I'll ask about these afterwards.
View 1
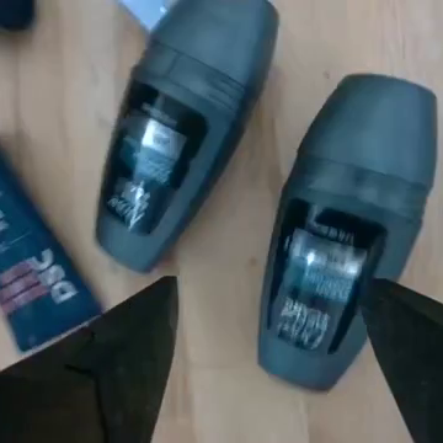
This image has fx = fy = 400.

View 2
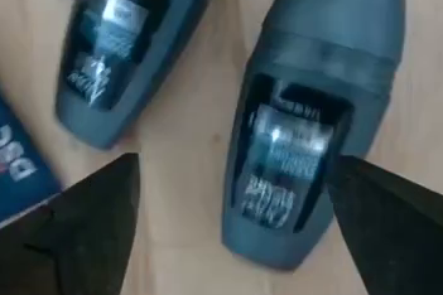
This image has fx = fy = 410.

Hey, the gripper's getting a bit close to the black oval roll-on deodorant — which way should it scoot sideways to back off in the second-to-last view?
Left.
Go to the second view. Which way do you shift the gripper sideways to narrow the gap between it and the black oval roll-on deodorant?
Right.
